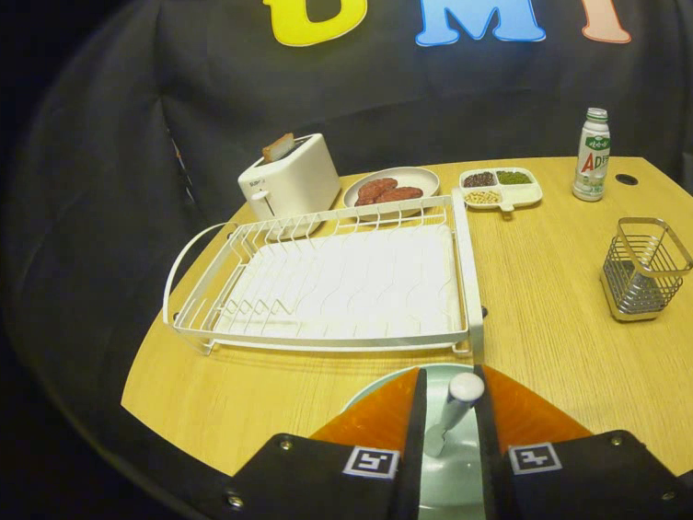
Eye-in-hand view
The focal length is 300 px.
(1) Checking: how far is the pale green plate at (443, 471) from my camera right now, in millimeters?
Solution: 175
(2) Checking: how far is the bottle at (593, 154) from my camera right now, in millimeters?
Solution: 338
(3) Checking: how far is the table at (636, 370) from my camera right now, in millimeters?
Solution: 166
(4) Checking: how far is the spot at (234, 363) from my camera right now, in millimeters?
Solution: 370
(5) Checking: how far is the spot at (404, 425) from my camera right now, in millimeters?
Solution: 90
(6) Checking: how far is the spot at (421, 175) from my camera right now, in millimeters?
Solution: 608
